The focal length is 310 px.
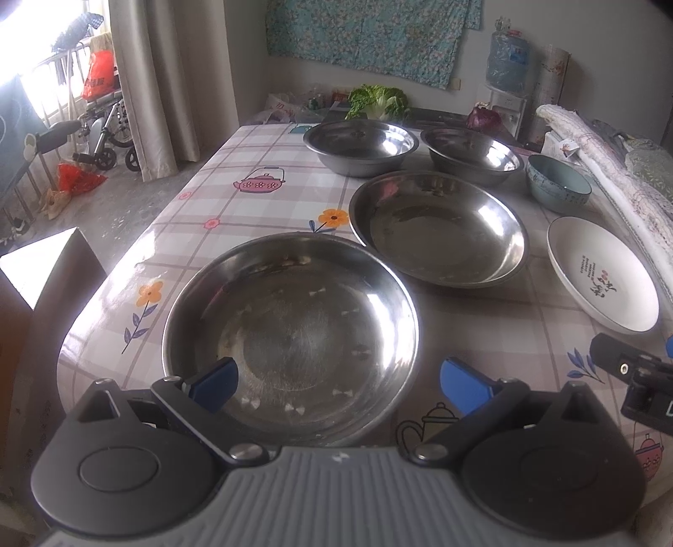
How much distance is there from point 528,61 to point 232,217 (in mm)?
2068

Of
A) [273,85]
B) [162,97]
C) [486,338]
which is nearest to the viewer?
[486,338]

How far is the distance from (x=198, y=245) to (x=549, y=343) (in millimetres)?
380

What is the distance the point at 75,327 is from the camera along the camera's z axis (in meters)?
0.248

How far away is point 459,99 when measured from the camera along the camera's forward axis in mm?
1754

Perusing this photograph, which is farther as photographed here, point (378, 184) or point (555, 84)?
point (555, 84)

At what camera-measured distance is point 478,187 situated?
346 mm

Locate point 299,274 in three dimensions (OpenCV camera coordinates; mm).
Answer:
(-36, -11, 281)

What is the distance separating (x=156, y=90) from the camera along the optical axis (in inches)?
42.97

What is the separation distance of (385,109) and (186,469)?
77.7 centimetres

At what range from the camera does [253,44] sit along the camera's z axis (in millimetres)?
1434

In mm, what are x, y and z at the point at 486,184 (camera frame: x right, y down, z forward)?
(212, -148, 400)

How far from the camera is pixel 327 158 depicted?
1.283 ft

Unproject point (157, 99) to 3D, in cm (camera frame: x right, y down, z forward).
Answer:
(-87.7, -90.5, 112.3)

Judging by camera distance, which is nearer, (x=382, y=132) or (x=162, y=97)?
(x=382, y=132)

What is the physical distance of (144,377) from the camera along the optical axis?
0.220 meters

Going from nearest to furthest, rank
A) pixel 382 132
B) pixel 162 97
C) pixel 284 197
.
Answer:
pixel 284 197 < pixel 382 132 < pixel 162 97

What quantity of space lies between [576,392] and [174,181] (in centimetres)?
169.1

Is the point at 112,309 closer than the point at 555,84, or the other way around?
the point at 112,309

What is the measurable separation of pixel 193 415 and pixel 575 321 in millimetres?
337

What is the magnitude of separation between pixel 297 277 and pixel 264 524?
0.810 ft

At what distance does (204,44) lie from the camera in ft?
3.843

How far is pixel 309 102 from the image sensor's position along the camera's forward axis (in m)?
1.713
